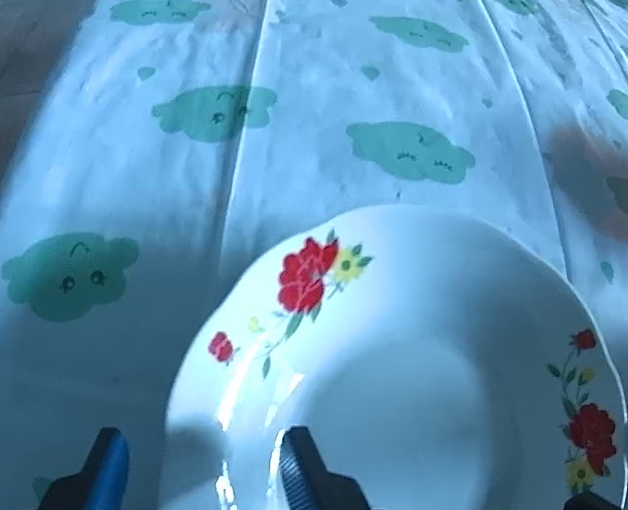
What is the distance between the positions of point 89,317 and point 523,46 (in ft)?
1.200

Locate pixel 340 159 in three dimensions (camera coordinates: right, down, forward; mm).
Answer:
(15, -48, 224)

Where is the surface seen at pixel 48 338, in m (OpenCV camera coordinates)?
(-0.114, 0.034, 0.165)

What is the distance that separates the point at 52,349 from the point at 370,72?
23.5 cm

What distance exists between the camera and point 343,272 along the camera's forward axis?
0.515 ft

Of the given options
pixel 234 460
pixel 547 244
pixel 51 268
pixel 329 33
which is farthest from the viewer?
pixel 329 33

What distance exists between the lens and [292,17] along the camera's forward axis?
0.279m

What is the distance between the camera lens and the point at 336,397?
15.8 cm

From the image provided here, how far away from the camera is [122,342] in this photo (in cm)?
17.0

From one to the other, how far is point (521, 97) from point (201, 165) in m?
0.221

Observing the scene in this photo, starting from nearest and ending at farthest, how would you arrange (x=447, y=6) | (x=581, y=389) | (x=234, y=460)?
1. (x=234, y=460)
2. (x=581, y=389)
3. (x=447, y=6)

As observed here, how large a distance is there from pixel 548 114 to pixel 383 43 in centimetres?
12.3

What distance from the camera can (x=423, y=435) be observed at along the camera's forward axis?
159 mm

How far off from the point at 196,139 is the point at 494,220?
16.0cm

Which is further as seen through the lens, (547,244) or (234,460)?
(547,244)

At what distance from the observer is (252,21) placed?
0.897 feet

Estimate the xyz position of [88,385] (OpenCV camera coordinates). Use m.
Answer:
(-0.092, 0.053, 0.159)

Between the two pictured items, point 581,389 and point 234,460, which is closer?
point 234,460

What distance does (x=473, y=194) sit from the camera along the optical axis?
0.745 ft

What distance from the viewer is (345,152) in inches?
8.92

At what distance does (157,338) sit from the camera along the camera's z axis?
172mm

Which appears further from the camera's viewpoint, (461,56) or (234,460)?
(461,56)

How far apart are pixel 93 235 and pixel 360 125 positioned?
5.89 inches
